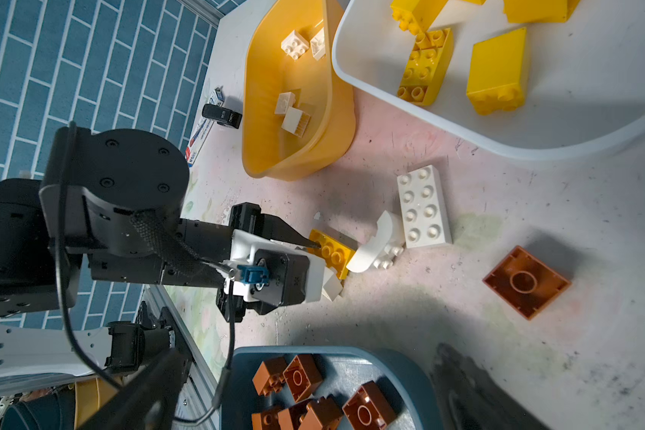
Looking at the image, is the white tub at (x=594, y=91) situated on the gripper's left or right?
Easy: right.

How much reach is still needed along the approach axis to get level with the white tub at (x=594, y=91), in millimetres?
About 122 mm.

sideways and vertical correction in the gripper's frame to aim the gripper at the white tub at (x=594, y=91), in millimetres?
It's 196 mm right and 78 mm up.

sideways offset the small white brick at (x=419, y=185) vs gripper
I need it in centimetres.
About 10.5 cm right, I think.

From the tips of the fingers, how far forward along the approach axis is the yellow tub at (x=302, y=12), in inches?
Something like 15.4 in.

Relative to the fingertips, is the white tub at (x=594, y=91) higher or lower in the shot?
The white tub at (x=594, y=91) is higher in the shot.

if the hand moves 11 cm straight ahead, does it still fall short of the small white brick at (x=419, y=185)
yes

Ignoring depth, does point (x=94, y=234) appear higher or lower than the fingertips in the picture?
Point (x=94, y=234) is higher in the picture.

